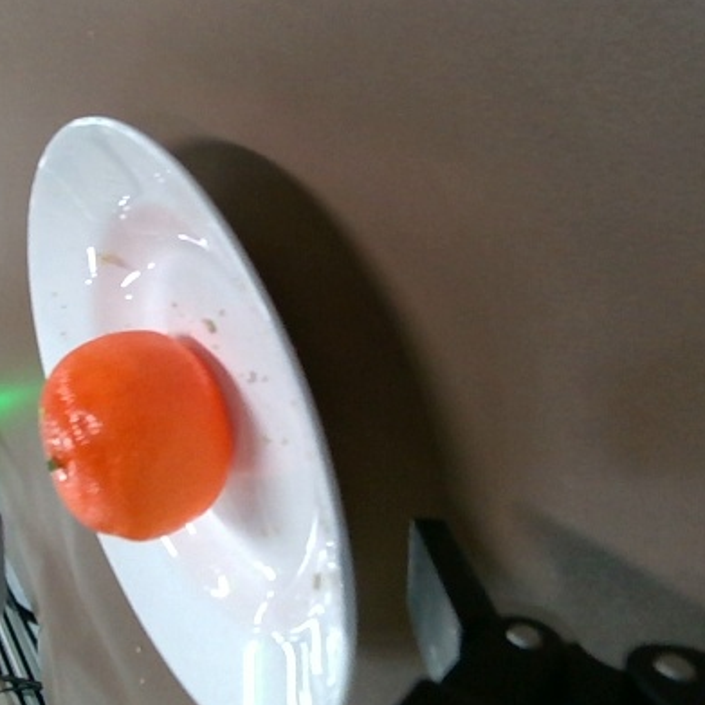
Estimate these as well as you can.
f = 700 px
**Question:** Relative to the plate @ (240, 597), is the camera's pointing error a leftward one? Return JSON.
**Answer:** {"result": "no"}

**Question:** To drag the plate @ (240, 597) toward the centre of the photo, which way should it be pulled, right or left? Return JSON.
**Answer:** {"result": "right"}

